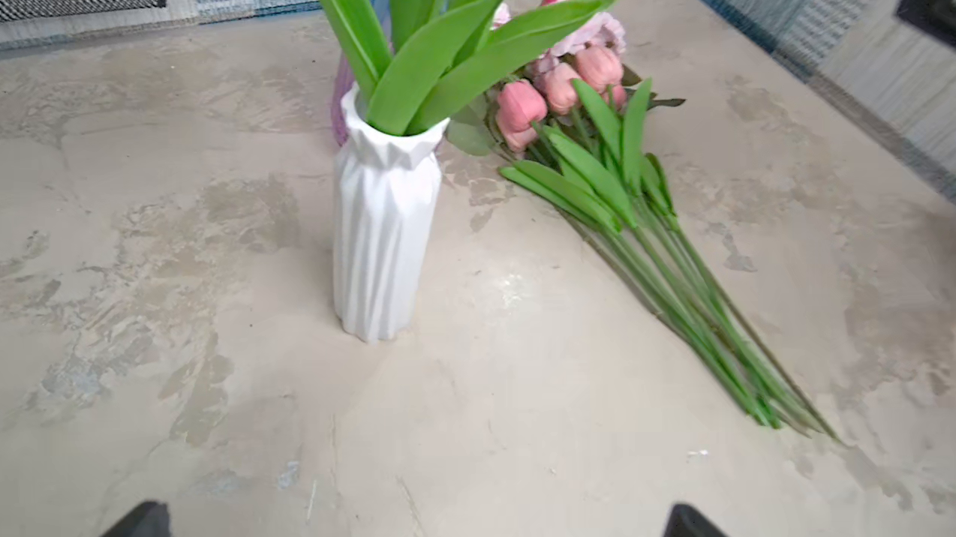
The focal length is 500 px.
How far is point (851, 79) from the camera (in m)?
0.684
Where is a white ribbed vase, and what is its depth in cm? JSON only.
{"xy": [388, 172], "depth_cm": 24.8}
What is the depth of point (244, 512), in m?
0.298
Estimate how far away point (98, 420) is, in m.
0.317
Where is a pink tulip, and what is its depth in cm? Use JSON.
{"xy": [523, 106], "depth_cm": 47.4}
